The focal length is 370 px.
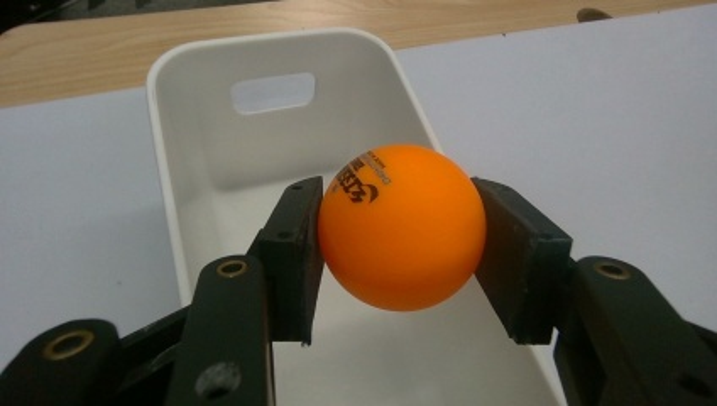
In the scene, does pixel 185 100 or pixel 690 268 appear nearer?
pixel 185 100

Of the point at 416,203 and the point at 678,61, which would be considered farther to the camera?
the point at 678,61

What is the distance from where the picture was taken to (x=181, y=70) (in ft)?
0.487

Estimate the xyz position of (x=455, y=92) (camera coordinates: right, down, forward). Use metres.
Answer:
(0.079, -0.090, 0.297)

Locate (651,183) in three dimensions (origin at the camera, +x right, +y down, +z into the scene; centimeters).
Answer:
(22.5, -1.5, 28.0)

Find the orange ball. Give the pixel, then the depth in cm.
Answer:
(401,225), 6.6 cm

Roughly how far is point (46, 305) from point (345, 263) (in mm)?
206

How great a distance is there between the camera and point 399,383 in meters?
0.192

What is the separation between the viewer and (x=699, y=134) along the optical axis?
31.1 centimetres

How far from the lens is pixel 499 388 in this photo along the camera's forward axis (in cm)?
13.2

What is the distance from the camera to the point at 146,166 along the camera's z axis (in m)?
0.232

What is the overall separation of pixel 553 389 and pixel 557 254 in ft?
0.203

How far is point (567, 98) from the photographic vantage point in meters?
0.309

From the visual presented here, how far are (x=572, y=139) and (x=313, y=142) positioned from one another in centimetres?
20.9

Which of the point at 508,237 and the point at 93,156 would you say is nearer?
the point at 508,237

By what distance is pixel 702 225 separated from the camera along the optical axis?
0.268 meters

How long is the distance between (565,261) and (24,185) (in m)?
0.282

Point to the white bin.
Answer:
(203, 127)

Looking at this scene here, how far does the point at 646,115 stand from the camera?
0.313m
